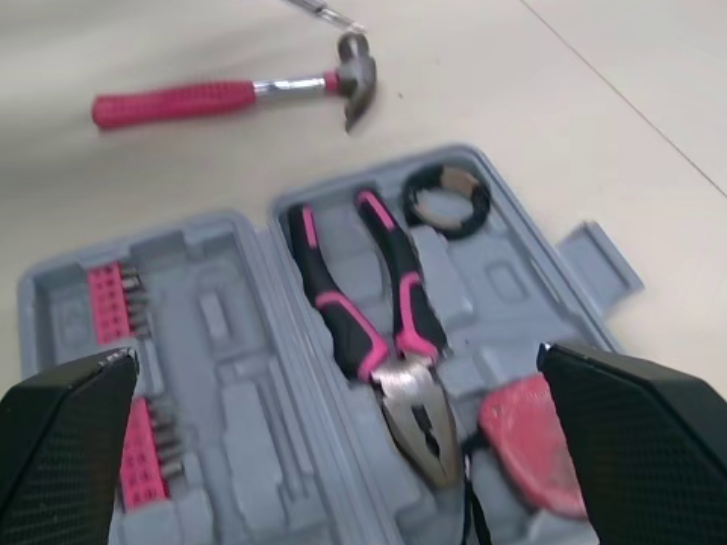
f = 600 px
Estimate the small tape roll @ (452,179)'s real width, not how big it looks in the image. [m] Around 0.045 m
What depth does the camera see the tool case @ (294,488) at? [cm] Around 24.0 cm
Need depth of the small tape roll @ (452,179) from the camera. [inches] Around 12.5 in
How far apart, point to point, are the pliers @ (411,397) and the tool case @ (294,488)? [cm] Around 6.1 cm
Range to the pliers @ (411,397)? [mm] Around 249 mm
